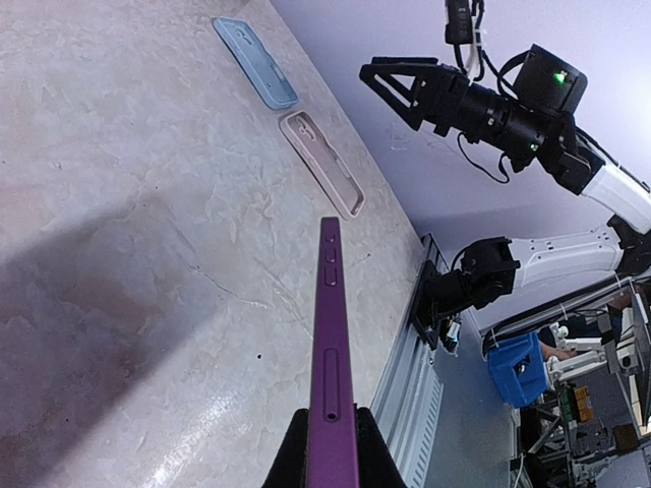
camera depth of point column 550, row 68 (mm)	278
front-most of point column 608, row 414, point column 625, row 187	point column 625, row 187
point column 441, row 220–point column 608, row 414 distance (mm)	3763
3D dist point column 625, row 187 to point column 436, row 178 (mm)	389
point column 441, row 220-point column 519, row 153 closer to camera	point column 519, row 153
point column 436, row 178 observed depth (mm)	695
